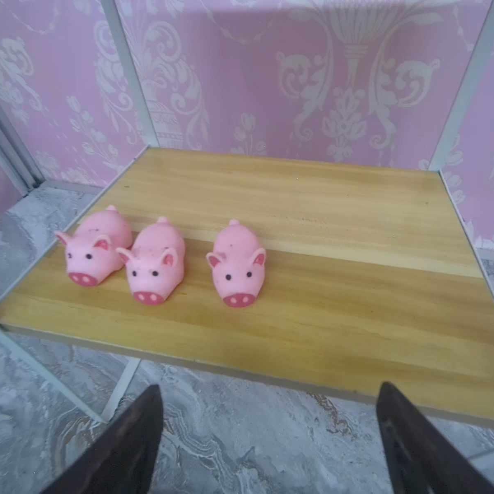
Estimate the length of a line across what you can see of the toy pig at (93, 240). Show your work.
Physical size ≈ 3.6 cm
Edge pixels: (84, 220), (110, 273)
Size in pixels = √((110 − 84)² + (273 − 220)²) = 59 px
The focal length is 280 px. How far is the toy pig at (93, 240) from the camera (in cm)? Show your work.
Distance = focal length × physical size ÷ size in pixels = 280 × 3.6 ÷ 59 = 17.1 cm
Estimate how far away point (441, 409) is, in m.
0.125
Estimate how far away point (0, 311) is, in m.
0.162
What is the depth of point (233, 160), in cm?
27.4
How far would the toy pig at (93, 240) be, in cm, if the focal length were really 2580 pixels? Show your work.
Distance = focal length × physical size ÷ size in pixels = 2580 × 3.6 ÷ 59 = 157.4 cm
